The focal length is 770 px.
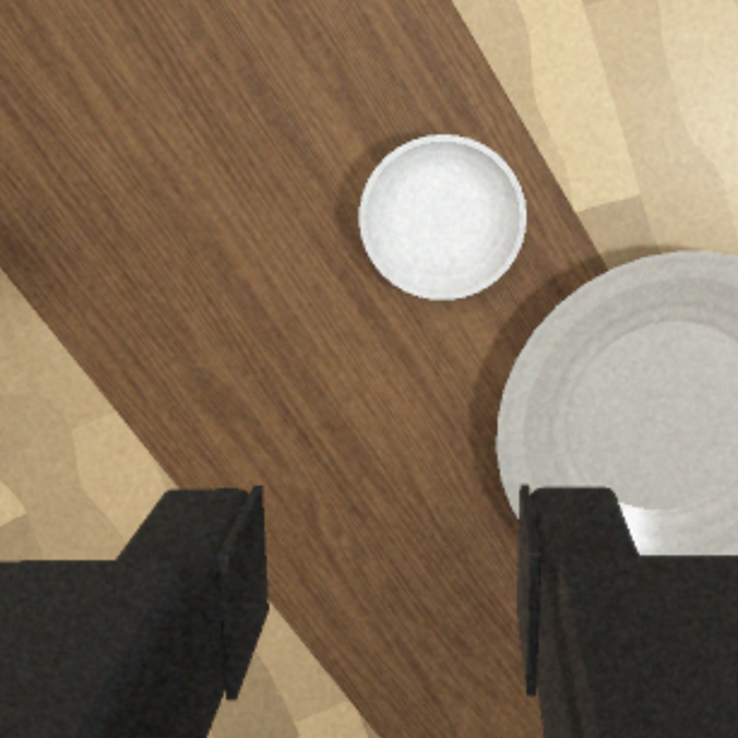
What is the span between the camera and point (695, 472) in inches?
16.26

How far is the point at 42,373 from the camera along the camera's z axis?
41.5 centimetres

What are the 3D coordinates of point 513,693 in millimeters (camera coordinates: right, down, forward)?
(87, 187, 470)

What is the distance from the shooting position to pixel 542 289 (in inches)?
15.20

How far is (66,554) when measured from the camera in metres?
0.449

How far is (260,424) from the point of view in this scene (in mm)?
418

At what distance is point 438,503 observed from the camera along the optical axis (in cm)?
43.0

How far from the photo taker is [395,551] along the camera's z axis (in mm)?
441

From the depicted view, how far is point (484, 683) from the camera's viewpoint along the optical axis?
0.468 meters

